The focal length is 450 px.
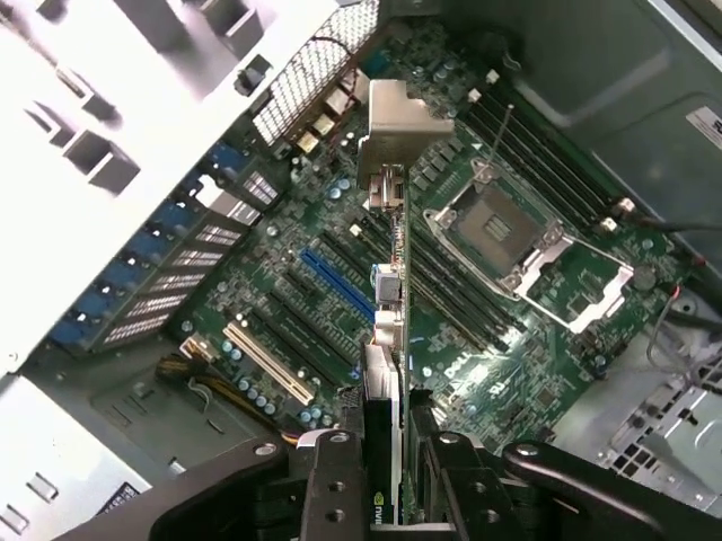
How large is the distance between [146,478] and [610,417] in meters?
0.353

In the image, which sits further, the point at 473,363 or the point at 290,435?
the point at 473,363

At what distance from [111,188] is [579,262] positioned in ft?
1.233

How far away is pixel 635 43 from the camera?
0.775 feet

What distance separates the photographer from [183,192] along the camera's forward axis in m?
0.236

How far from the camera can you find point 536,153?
350 mm

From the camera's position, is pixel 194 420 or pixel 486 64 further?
pixel 486 64

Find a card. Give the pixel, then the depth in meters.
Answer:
(389, 283), 0.152 meters

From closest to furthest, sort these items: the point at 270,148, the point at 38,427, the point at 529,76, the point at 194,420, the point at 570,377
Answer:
1. the point at 38,427
2. the point at 194,420
3. the point at 270,148
4. the point at 529,76
5. the point at 570,377

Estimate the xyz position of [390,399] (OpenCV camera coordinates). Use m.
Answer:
(0.010, 0.039, 0.140)

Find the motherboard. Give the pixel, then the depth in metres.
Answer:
(530, 373), 0.354 metres

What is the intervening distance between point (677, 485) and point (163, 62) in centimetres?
50.2

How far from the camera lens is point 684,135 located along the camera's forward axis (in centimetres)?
26.4

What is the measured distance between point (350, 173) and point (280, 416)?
200mm

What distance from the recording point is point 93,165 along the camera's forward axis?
0.340 meters

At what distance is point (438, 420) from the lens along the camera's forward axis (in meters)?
0.350

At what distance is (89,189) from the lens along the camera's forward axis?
0.360 m

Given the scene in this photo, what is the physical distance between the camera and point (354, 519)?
0.242 feet

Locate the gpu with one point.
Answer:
(392, 135)

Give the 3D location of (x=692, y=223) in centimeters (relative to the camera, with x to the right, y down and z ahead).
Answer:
(22.5, -3.5, 29.8)
